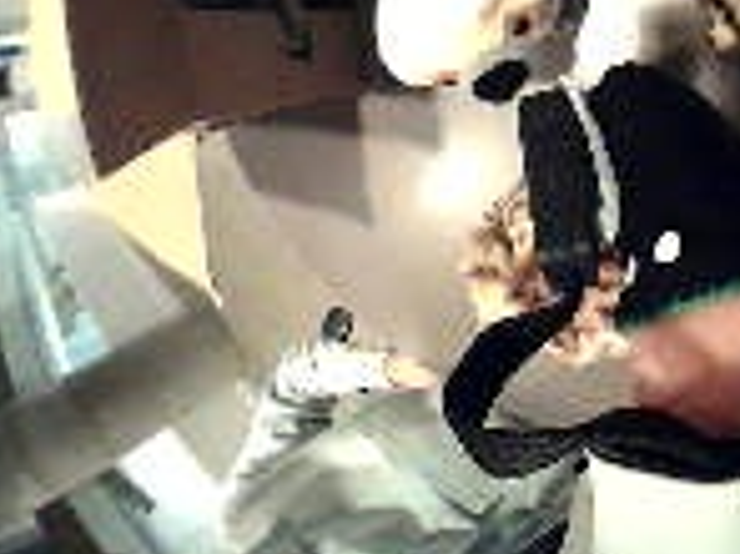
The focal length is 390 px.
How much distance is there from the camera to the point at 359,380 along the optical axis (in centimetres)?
63.8

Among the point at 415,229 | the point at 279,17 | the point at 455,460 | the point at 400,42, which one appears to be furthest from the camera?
the point at 455,460

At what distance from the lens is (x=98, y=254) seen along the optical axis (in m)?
3.413

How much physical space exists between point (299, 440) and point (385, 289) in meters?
0.423

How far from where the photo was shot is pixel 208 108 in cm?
19.6

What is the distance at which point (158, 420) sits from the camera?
8.279 feet

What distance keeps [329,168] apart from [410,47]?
237mm

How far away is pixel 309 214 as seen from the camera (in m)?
0.413

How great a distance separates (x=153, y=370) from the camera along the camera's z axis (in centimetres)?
254.6

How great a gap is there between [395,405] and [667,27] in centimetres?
66.4

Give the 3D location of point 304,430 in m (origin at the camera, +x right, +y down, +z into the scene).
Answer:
(-0.115, 0.273, 0.702)

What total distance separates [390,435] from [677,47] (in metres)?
0.625

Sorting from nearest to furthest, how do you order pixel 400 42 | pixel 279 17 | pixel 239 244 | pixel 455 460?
1. pixel 400 42
2. pixel 279 17
3. pixel 455 460
4. pixel 239 244

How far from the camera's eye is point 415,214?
1.075ft

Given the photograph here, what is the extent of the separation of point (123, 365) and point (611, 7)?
3.024 meters

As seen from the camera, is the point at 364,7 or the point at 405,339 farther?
the point at 405,339

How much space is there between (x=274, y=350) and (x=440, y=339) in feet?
7.560

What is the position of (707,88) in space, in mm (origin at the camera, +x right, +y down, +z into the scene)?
(194, -92, 153)

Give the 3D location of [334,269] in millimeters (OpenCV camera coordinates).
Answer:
(-38, -7, 435)

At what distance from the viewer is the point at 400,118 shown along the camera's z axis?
28.5 centimetres

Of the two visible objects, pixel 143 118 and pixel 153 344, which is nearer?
pixel 143 118

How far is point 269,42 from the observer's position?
0.212 m

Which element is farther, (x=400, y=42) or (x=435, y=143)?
(x=435, y=143)
